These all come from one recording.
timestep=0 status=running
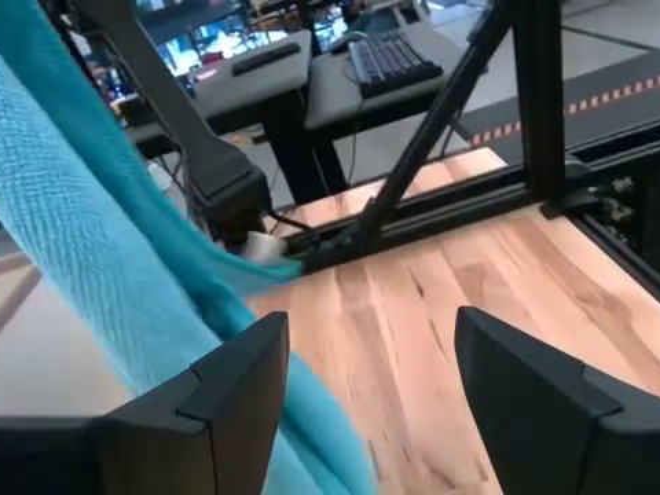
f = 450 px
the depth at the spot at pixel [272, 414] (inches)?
3 inches.
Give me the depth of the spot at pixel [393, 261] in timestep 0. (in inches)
It's about 20 inches away.
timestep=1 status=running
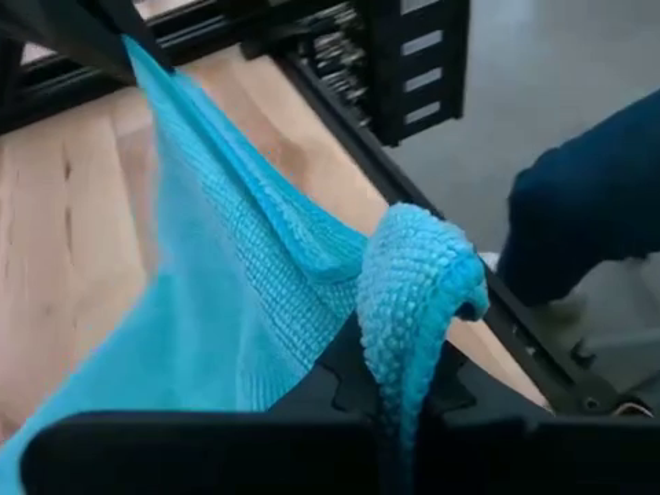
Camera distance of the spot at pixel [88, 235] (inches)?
The camera is 11 inches from the spot at pixel [88, 235].
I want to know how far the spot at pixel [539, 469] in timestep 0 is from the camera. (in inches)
Roughly 3 inches.
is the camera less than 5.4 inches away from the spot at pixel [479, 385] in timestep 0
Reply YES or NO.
YES
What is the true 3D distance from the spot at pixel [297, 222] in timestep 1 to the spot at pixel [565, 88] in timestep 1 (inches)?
Best guess: 71 inches.
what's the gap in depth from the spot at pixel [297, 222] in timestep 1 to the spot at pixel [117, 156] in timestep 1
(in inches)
Depth difference is 8 inches.
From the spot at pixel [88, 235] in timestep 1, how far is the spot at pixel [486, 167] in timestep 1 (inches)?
My estimate is 53 inches.
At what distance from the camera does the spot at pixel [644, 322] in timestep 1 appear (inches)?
The camera is 40 inches from the spot at pixel [644, 322] in timestep 1.
